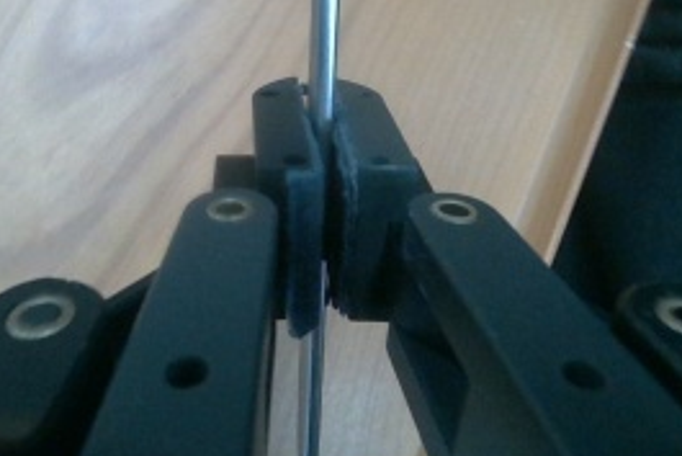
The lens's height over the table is 15 centimeters.
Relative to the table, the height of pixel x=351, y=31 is 0 centimeters.
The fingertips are 5 centimeters off the table.
